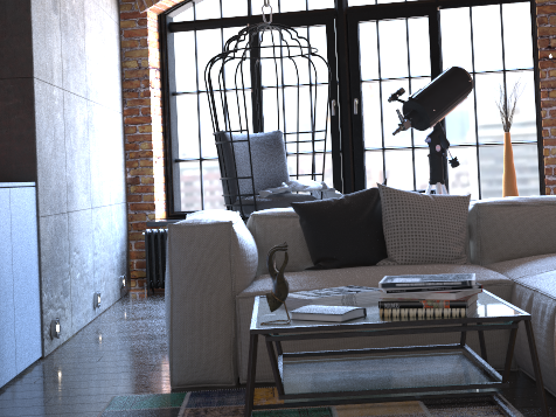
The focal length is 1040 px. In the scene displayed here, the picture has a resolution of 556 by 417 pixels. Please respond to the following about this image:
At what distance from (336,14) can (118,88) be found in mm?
1714

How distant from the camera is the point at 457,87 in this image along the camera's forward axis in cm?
642

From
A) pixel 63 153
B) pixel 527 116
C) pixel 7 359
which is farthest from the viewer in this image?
pixel 527 116

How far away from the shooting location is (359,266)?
4631mm

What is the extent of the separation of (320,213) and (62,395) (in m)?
1.36

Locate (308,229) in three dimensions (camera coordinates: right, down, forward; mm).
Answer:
(140, 93, 4661)

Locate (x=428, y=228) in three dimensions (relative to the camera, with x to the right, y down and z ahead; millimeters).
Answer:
(666, 87, 4580)

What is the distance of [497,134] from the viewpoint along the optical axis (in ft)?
145

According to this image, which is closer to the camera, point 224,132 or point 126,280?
point 224,132

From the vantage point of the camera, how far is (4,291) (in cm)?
437

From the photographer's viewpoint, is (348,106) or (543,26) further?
(348,106)

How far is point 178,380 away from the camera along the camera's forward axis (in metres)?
4.13

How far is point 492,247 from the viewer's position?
4820 millimetres

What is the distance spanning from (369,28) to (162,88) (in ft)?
125

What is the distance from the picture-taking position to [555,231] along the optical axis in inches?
188

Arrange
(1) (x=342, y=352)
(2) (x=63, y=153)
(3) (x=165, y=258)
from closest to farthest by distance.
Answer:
(1) (x=342, y=352) → (2) (x=63, y=153) → (3) (x=165, y=258)

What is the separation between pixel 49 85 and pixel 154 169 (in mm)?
2607

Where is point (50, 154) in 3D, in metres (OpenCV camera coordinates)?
(-1.15, -0.28, 5.30)

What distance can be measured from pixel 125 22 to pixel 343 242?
12.9ft

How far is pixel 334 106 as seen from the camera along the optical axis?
7.70 m

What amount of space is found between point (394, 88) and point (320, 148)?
4.19 meters

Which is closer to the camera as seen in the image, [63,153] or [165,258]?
[63,153]

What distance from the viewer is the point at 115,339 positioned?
553 centimetres
